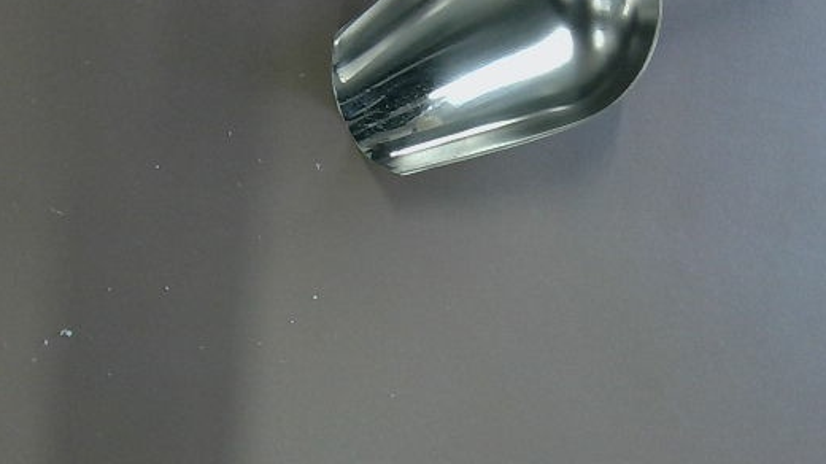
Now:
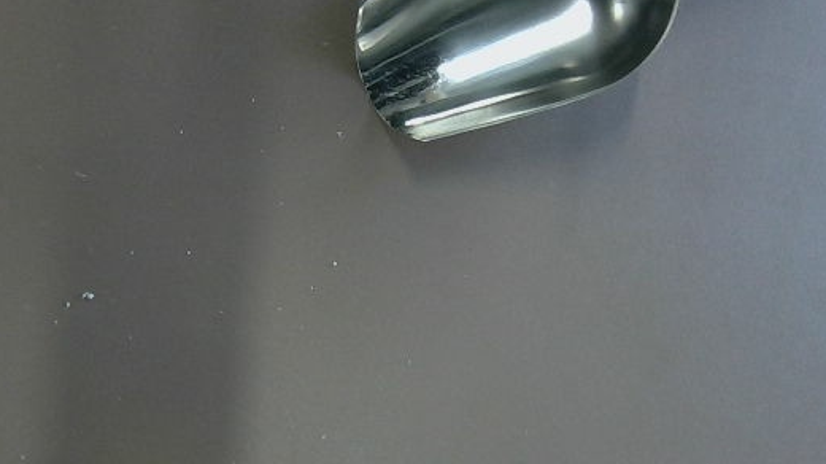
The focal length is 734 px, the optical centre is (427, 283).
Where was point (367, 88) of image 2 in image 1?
[346, 119]
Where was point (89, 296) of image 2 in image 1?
[68, 333]
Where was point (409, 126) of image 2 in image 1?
[388, 158]
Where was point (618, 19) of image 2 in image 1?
[599, 48]
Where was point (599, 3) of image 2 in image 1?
[580, 31]
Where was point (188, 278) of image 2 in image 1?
[167, 314]
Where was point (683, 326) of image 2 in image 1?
[671, 355]
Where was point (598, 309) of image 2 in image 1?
[583, 338]
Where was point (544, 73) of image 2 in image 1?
[524, 103]
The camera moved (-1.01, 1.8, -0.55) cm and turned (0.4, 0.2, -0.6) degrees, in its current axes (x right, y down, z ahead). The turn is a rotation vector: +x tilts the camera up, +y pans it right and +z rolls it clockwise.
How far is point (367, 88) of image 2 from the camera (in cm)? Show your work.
Match in image 1: (346, 119)
Lens distortion: small
Corrected for the turn = (346, 119) rotated by (-0.4, -0.2, 0.6) degrees = (345, 123)
Shift in y = 123 - 88 = 35 px
Pixels from centre = 123 - 283 = -160 px
Depth = (focal length * move down - pixels from centre * move ahead) / shift = (734 * 1.8 - (-160) * (-0.55)) / 35 = (1321.2 - 88) / 35 = 1233.2 / 35 = 35.2 cm
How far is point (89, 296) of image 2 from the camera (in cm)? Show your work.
Match in image 1: (68, 333)
Lens distortion: small
Corrected for the turn = (68, 333) rotated by (-0.4, -0.2, 0.6) degrees = (64, 334)
Shift in y = 334 - 296 = 38 px
Pixels from centre = 334 - 283 = 51 px
Depth = (focal length * move down - pixels from centre * move ahead) / shift = (734 * 1.8 - 51 * (-0.55)) / 38 = (1321.2 - (-28.05)) / 38 = 1349.25 / 38 = 35.5 cm
